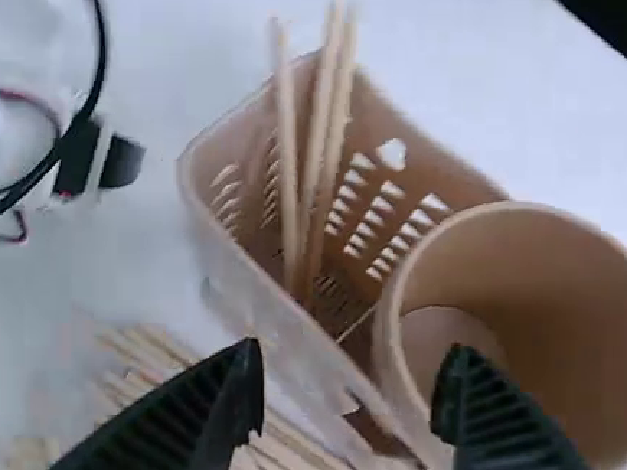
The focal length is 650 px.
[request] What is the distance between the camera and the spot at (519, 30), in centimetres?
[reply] ~42.0 centimetres
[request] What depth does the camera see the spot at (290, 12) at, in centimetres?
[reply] ~40.9 centimetres
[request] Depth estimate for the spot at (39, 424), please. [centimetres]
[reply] ~31.3 centimetres
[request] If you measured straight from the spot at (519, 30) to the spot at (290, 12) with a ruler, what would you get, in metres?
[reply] ~0.145 metres
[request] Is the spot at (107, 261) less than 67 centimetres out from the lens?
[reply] yes
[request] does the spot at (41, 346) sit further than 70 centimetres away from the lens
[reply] no
